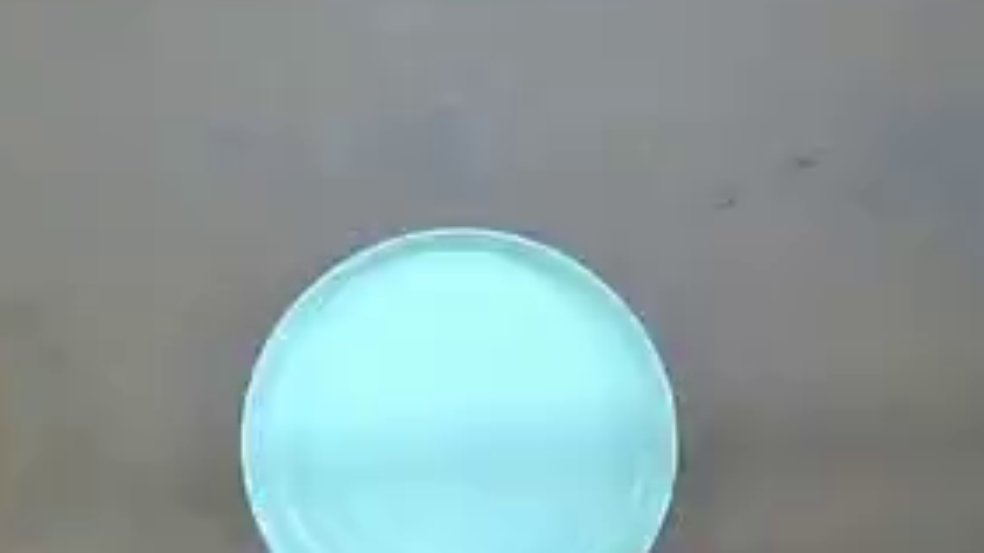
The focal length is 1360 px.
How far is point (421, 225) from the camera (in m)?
0.574
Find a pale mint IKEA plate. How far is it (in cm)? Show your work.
Position in the image: (463, 407)
Opposite edges: (243, 442), (677, 442)
Size in the image = 677 - 243 = 434 px
Actual size ≈ 18.4 cm
Distance = focal length * actual size / size in the image = 1360 * 18.4 / 434 = 57.7 cm
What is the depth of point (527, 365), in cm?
58.4
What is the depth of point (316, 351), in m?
0.578
